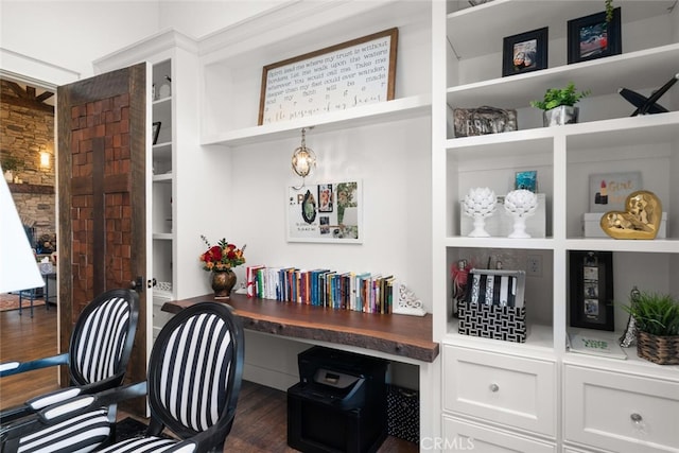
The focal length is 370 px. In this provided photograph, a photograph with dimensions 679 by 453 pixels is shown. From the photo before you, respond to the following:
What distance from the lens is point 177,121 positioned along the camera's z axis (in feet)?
8.64

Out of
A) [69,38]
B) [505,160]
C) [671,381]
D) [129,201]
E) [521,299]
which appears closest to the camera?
[671,381]

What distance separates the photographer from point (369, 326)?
1.94 meters

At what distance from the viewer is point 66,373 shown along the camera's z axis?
2781 mm

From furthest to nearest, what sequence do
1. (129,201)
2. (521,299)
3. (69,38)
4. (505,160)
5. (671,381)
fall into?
(69,38) > (129,201) > (505,160) > (521,299) > (671,381)

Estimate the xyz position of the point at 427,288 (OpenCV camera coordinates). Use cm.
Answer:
(54, 38, 224)

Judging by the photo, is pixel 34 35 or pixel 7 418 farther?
pixel 34 35

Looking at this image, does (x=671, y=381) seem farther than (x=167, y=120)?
No

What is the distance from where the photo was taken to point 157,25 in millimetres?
3578

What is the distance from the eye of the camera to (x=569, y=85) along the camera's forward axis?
1.51 meters

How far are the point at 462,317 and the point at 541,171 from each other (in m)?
0.86

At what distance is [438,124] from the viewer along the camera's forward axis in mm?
1721

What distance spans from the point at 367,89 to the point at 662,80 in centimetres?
146

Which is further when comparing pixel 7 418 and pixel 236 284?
pixel 236 284

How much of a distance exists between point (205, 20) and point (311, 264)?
2.35 m

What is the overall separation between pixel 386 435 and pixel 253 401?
1.03 meters

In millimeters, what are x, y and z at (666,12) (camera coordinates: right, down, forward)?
(1435, -940, 1608)

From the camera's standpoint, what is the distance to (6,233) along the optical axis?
0.67m

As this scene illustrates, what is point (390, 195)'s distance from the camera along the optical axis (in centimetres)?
236

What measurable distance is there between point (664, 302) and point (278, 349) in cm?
233

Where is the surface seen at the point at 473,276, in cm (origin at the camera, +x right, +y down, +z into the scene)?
(65, 24, 177)

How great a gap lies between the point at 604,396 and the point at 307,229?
1.89m

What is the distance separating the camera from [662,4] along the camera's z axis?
5.13 ft
